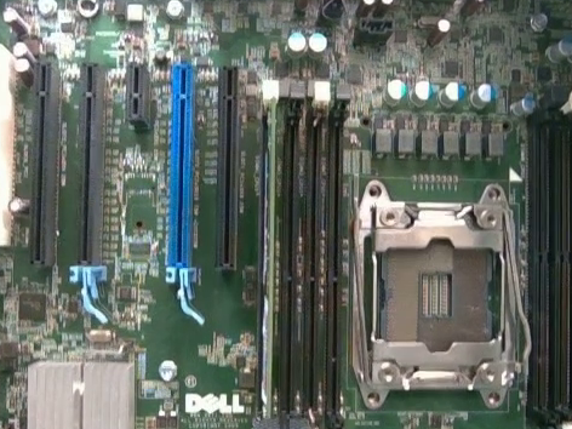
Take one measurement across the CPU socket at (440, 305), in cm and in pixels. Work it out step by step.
True size: about 8.3 cm
Opposite edges: (440, 204), (440, 388)
Size in the image = 388 - 204 = 184 px
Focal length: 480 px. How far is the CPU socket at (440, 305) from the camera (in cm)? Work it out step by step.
Distance = focal length * true size / size in the image = 480 * 8.3 / 184 = 21.7 cm
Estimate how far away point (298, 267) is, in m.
0.21
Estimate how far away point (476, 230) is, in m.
0.21
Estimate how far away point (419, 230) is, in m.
0.21
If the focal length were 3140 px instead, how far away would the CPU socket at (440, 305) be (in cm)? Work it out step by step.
Distance = focal length * true size / size in the image = 3140 * 8.3 / 184 = 141.6 cm
